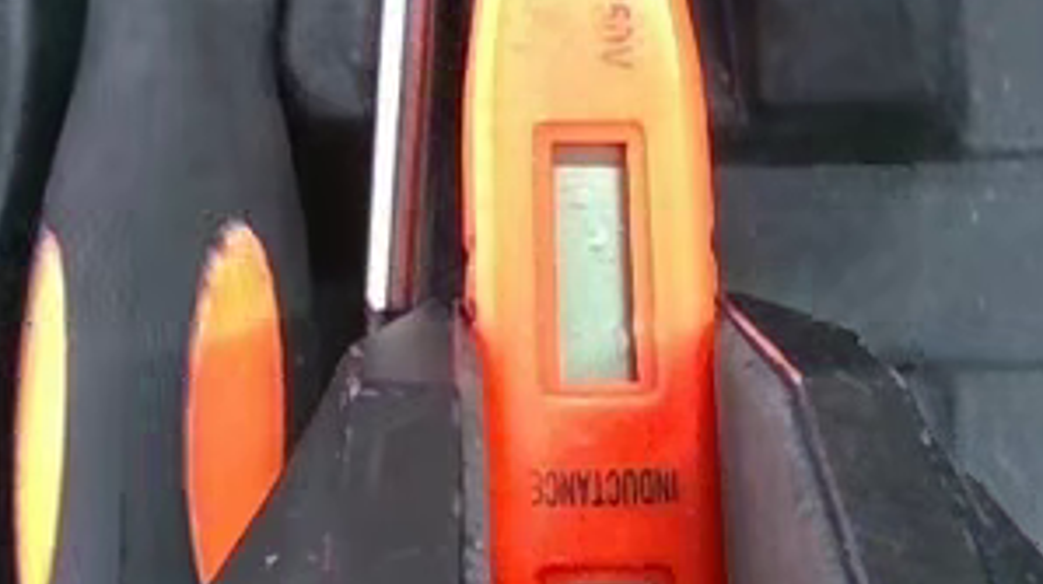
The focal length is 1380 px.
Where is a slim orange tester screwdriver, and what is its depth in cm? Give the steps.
Pixel: (582, 92)
Edge pixels: (462, 210), (710, 199)
Span in the image = √((710 − 462)² + (210 − 199)²) = 248 px
True span ≈ 1.7 cm
Depth = focal length × true span ÷ span in the image = 1380 × 1.7 ÷ 248 = 9.5 cm
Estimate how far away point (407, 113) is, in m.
0.114
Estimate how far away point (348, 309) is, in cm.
11.7
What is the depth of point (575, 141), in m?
0.096
